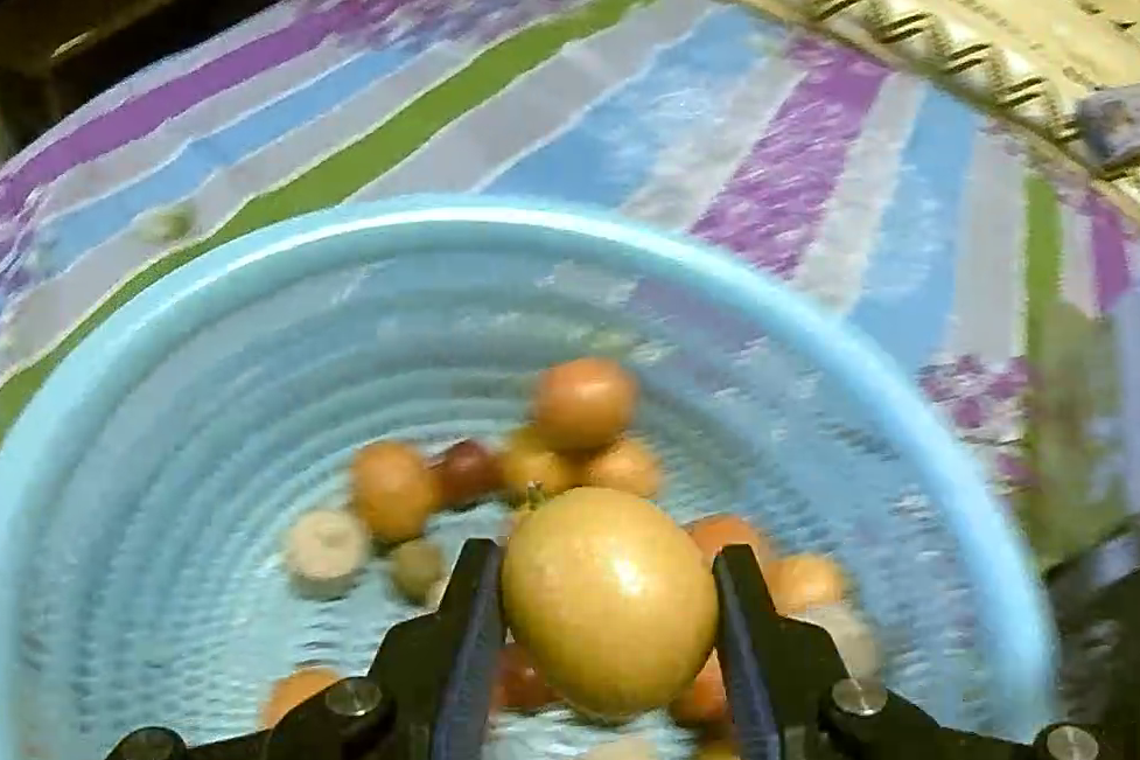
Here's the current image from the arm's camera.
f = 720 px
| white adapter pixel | not found |
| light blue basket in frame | yes |
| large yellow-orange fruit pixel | (x=607, y=594) |
